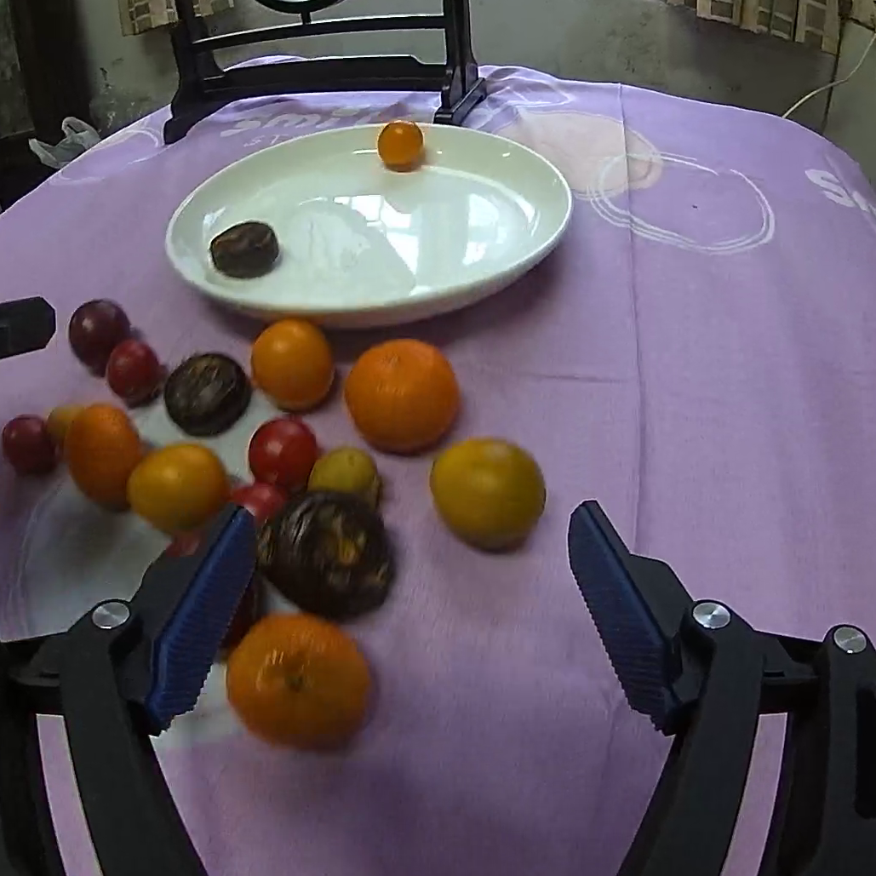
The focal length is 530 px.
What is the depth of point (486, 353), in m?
0.255
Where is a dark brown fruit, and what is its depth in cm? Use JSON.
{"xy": [330, 553], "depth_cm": 15.6}
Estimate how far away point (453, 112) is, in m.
0.451
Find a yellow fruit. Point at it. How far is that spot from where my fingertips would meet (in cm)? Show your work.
Where the fingertips would meet: pixel (418, 518), depth ~ 12.9 cm
Yellow fruit: pixel (487, 491), depth ~ 16.9 cm
Forward = object depth - fingertip depth = 16.9 - 12.9 = 4.0 cm
Right of the fingertips ~ 2.3 cm
Down from the fingertips ~ 0.2 cm
Straight-line distance = sqrt(forward**2 + right**2 + down**2) = sqrt(4.0**2 + 2.3**2 + 0.2**2) = 4.6 cm
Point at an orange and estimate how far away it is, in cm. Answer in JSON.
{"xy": [298, 680], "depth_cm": 12.7}
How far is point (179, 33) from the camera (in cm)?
49.7
